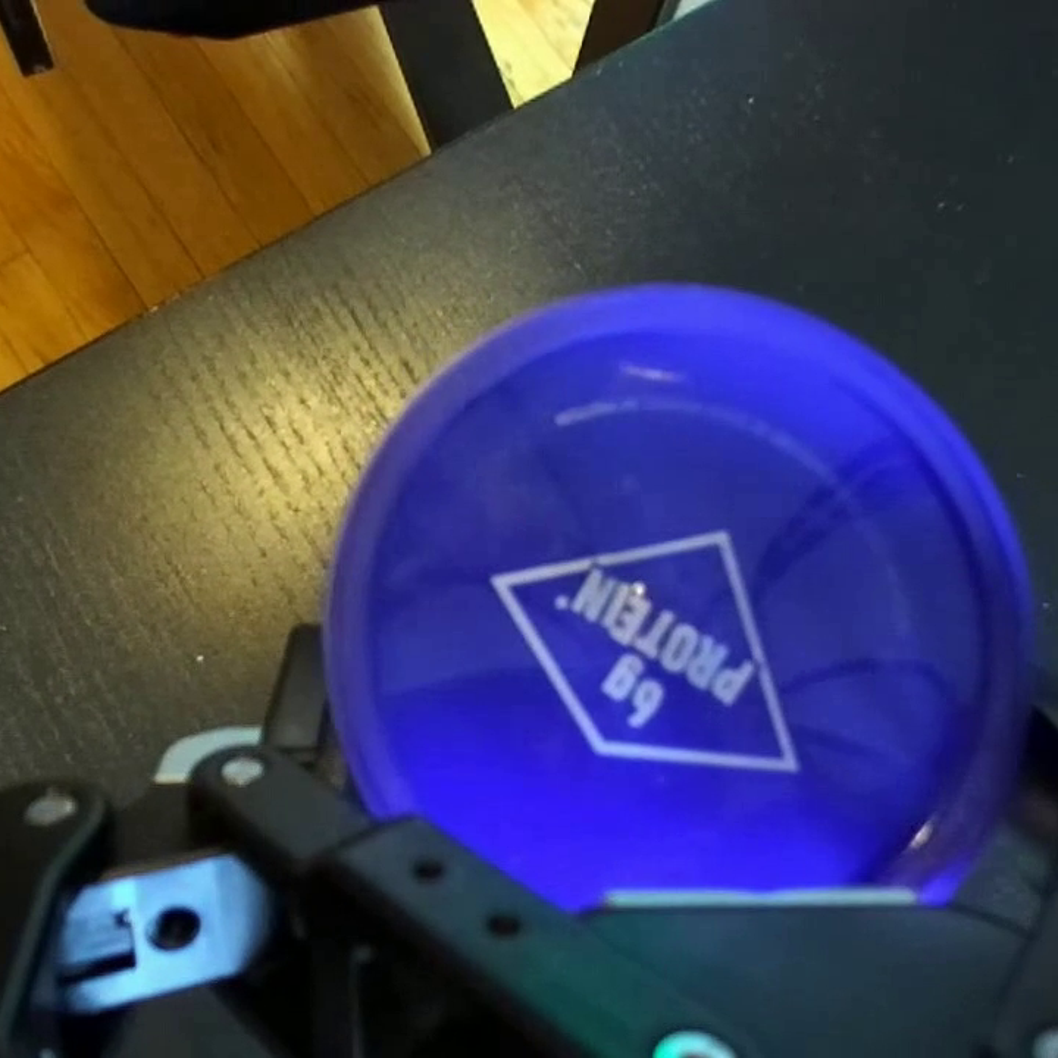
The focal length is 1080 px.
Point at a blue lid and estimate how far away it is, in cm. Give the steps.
Pixel: (678, 487)
Edges: (328, 605), (1029, 587)
Span in pixels = sqrt((1029 - 328)^2 + (605 - 587)^2) = 701 px
Real span ≈ 9.0 cm
Distance from the camera = focal length * real span / span in pixels = 1080 * 9.0 / 701 = 13.9 cm
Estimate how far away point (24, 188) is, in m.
1.013
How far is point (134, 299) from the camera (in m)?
0.997
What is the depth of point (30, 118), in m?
1.029
